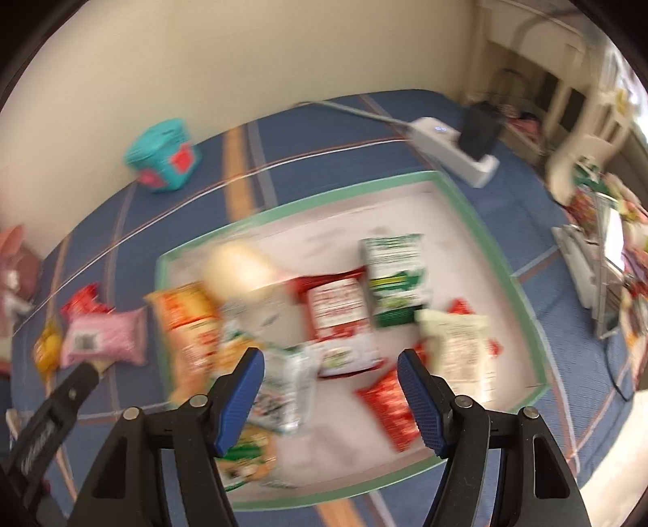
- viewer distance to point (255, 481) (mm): 138
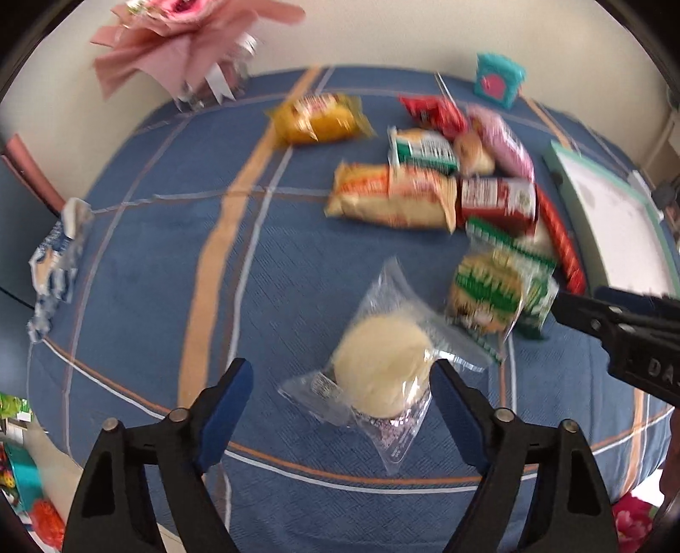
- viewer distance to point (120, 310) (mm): 185
